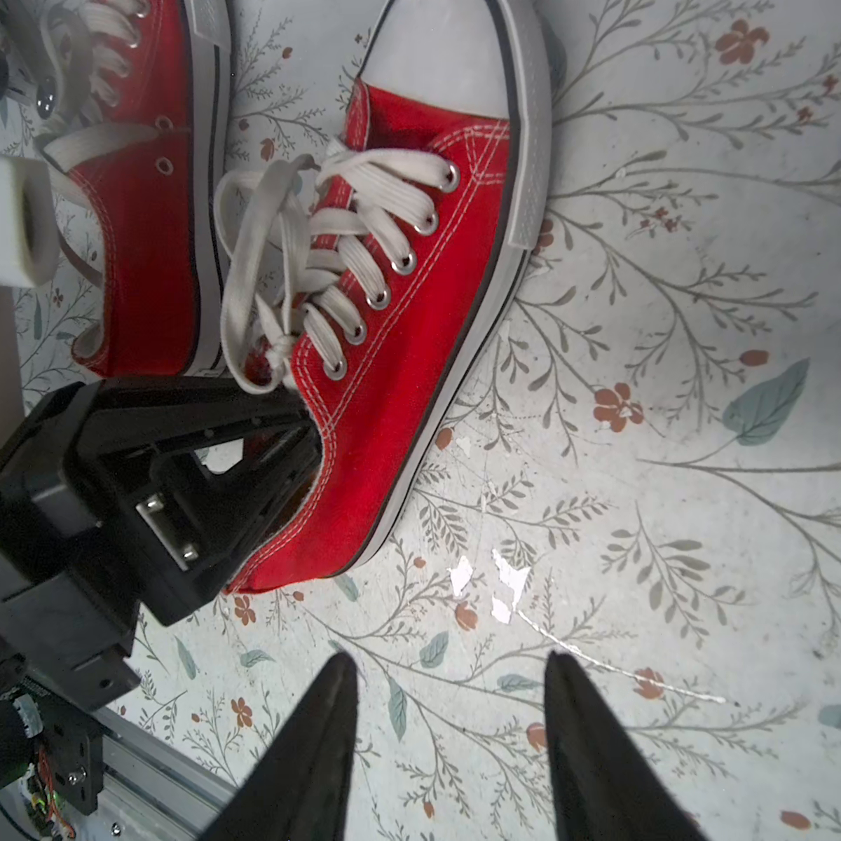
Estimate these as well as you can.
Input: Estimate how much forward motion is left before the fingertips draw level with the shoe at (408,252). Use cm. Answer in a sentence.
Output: Counting only the direction the gripper points, the shoe at (408,252) is ahead of the jaw tips by 11.5 centimetres.
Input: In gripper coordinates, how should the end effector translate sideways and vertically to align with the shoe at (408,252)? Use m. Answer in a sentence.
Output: Aligning the claw with the shoe at (408,252) in the gripper frame takes 0.019 metres left and 0.060 metres up.
